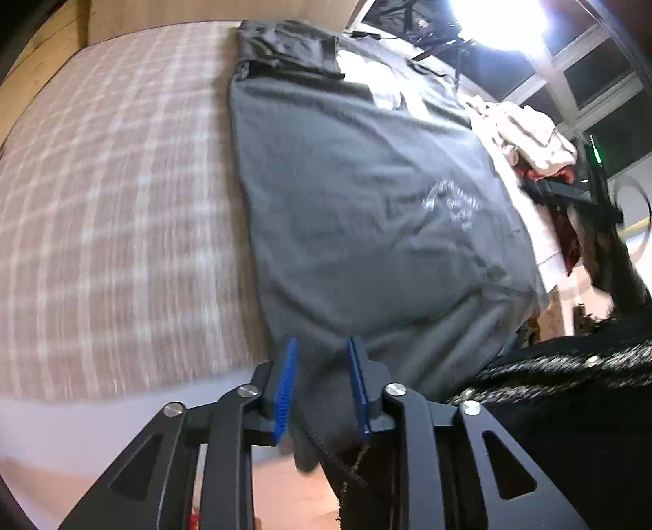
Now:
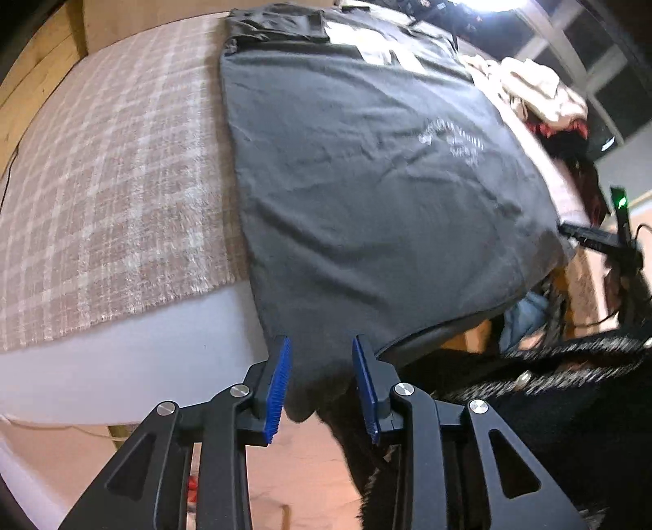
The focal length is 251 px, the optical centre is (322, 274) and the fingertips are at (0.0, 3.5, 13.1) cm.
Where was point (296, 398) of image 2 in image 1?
[303, 448]
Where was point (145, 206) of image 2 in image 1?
[151, 266]
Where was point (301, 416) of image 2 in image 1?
[307, 466]
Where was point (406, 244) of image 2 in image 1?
[406, 319]
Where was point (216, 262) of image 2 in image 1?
[234, 340]
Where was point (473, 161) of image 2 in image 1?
[468, 225]
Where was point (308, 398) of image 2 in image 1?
[313, 448]
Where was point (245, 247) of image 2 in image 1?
[265, 329]
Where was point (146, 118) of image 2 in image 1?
[146, 148]
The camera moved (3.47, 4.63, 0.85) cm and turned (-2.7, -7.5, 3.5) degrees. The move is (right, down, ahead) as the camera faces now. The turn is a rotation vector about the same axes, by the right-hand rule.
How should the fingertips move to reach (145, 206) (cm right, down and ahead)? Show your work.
In image 1: (151, 266)
Lens distortion: too large to triangulate
Depth by eye ≈ 15.0 cm
Right of the camera ≈ -13.4 cm
Down from the camera ≈ -5.1 cm
Offset = (right, down, depth) − fingertips = (-13.4, -5.1, 15.0) − (0.0, 3.5, 13.1) = (-13.4, -8.6, 1.9) cm
Would the fingertips close on that exact spot? no
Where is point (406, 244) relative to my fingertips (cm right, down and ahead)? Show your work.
In image 1: (406, 319)
Lens distortion: small
With the camera's turn undone = (406, 319) rotated by (2.7, 7.5, -3.5) degrees = (446, 303)
Disparity in y = 303 − 244 = 59 px
Pixels from centre = 303 − 274 = 29 px
Depth = (focal length × move down − pixels from centre × move ahead) ÷ disparity = (251 × 4.63 − 29 × 0.85) ÷ 59 = (1162.13 − 24.65) ÷ 59 = 1137.48 ÷ 59 = 19.3 cm
Right of the camera ≈ 6.7 cm
Down from the camera ≈ -2.4 cm
Offset = (right, down, depth) − fingertips = (6.7, -2.4, 19.3) − (0.0, 3.5, 13.1) = (6.7, -5.9, 6.2) cm
Would the fingertips close on that exact spot? no
